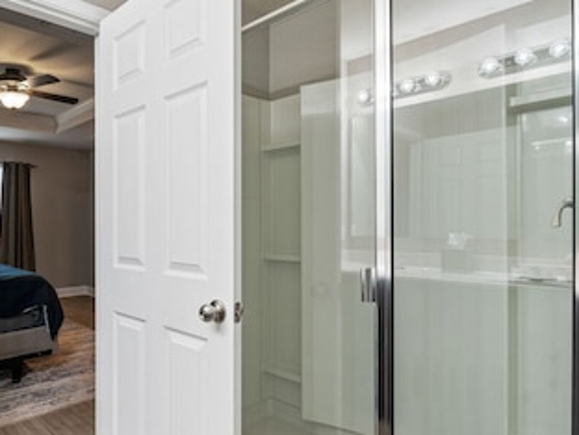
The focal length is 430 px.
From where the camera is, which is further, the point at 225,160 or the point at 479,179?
the point at 479,179

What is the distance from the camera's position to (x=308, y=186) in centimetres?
238

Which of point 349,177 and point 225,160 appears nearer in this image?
point 225,160

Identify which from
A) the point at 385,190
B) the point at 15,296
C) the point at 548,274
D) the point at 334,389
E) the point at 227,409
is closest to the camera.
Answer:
the point at 227,409

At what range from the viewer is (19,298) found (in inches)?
118

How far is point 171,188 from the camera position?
1.42 m

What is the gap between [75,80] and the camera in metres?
3.76

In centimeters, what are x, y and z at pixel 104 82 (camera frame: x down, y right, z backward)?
(-58, -80, -170)

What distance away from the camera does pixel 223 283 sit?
1260 mm

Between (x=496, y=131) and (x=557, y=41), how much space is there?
0.36 metres

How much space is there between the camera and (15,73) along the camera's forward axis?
3.19m

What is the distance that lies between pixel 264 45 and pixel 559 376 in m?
1.87

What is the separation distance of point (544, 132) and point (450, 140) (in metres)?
0.32

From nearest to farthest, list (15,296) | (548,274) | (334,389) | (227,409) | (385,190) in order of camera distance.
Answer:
1. (227,409)
2. (385,190)
3. (548,274)
4. (334,389)
5. (15,296)

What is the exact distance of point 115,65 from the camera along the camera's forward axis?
165 cm

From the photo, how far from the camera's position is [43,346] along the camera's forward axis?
10.1 ft

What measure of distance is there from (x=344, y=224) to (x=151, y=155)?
3.49 feet

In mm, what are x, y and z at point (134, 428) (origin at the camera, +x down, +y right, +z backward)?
(808, -606, -1559)

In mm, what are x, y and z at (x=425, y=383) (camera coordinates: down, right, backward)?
(704, 526, -2043)

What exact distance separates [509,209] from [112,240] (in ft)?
5.17

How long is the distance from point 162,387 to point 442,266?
128 centimetres

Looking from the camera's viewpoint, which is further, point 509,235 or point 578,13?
point 509,235

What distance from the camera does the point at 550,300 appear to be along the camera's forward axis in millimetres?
1972
